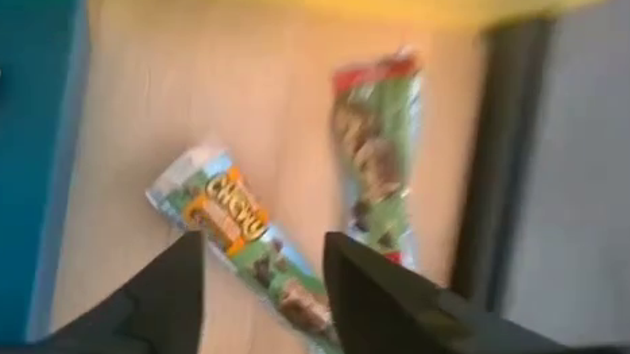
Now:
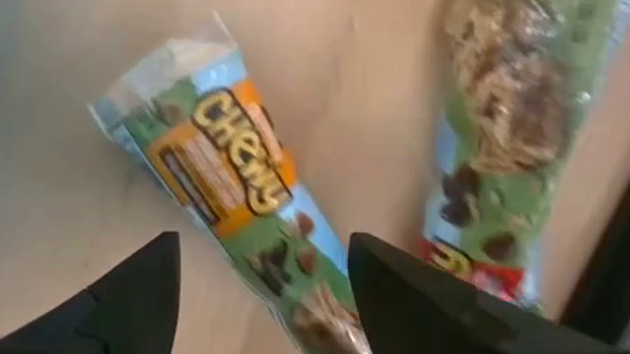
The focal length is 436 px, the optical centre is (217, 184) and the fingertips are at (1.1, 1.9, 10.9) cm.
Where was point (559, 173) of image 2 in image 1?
[404, 195]
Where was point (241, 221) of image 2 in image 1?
[240, 247]
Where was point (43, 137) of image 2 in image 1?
[116, 214]
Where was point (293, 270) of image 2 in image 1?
[275, 270]
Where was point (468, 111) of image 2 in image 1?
[355, 169]
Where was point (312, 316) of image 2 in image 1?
[290, 296]
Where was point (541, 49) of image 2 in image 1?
[383, 134]
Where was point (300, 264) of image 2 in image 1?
[278, 267]
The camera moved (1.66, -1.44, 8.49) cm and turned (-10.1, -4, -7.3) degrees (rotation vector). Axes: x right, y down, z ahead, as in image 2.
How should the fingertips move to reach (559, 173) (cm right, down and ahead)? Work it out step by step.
Match in image 1: (404, 195)
Lens distortion: small
With the camera's turn undone = (404, 195) rotated by (10.1, 4, 7.3) degrees = (444, 144)
Shift in x = 444 - 559 = -115 px
Pixels from centre = 444 - 217 = 227 px
Depth = (focal length · move right - pixels from centre · move ahead) / shift = (436 · 1.66 - 227 · 8.49) / (-115) = (723.76 - 1927.23) / (-115) = -1203.47 / (-115) = 10.5 cm
Right of the camera = (x - centre x) · depth / focal length = (559 - 217) · 10.5 / 436 = 8.2 cm
Down from the camera = (y - centre y) · depth / focal length = (173 - 184) · 10.5 / 436 = -0.3 cm
From the fingertips = (right, down, depth) - fingertips = (8.2, -0.3, 10.5) - (1.1, 1.9, 10.9) = (7.1, -2.2, -0.4) cm
Between the fingers? no
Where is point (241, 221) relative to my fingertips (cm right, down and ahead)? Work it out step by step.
Match in image 1: (240, 247)
Lens distortion: small
With the camera's turn undone = (240, 247) rotated by (10.1, 4, 7.3) degrees = (267, 174)
Shift in y = 174 - 221 = -47 px
Pixels from centre = 174 - 184 = -10 px
Depth = (focal length · move down - pixels from centre · move ahead) / shift = (436 · (-1.44) - (-10) · 8.49) / (-47) = (-627.84 - (-84.9)) / (-47) = -542.94 / (-47) = 11.6 cm
Right of the camera = (x - centre x) · depth / focal length = (241 - 217) · 11.6 / 436 = 0.6 cm
Down from the camera = (y - centre y) · depth / focal length = (221 - 184) · 11.6 / 436 = 1.0 cm
From the fingertips = (right, down, depth) - fingertips = (0.6, 1.0, 11.6) - (1.1, 1.9, 10.9) = (-0.5, -0.9, 0.7) cm
Between the fingers? maybe
